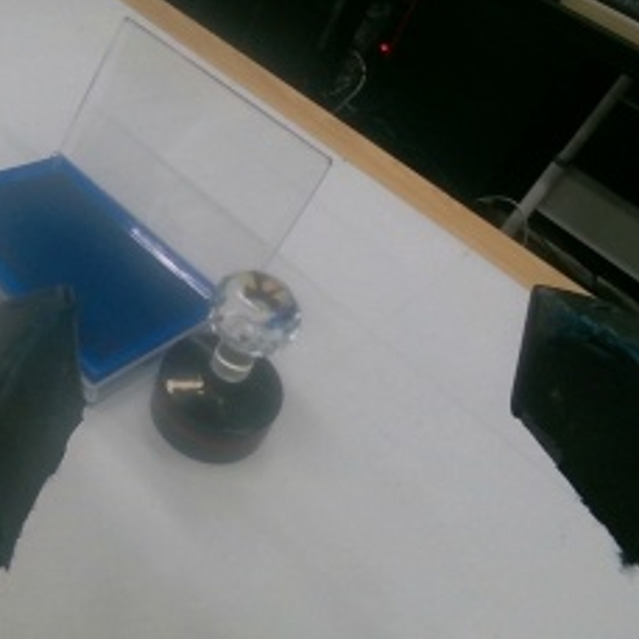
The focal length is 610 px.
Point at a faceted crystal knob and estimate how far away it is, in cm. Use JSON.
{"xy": [258, 311], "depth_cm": 21.3}
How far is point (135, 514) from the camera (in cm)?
22.0
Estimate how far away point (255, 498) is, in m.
0.241
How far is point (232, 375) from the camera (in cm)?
23.7
